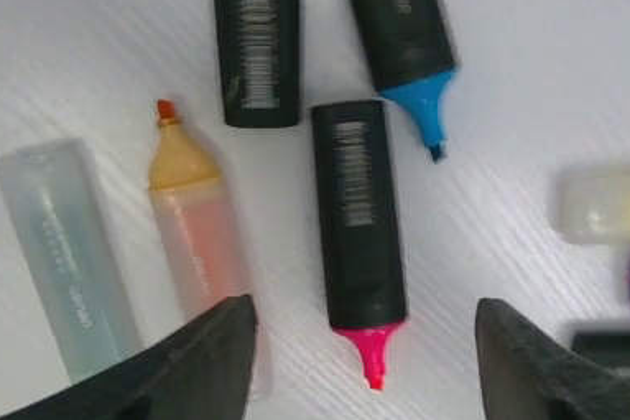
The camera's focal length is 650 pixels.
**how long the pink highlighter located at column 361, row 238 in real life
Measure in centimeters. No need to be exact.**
9cm

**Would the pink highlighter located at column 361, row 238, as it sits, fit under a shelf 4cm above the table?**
yes

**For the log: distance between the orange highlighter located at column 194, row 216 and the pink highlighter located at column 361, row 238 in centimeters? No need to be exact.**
5cm

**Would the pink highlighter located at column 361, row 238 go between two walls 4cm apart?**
yes

